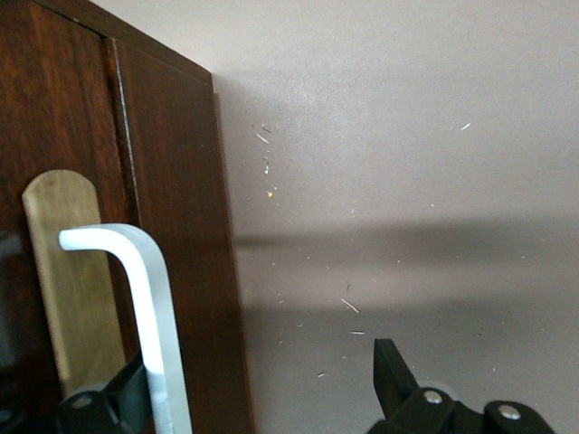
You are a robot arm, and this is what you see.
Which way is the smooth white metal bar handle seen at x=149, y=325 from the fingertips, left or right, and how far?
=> 39 millimeters to the left
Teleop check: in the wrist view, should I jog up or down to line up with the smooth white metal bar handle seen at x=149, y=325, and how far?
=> 30 millimeters up
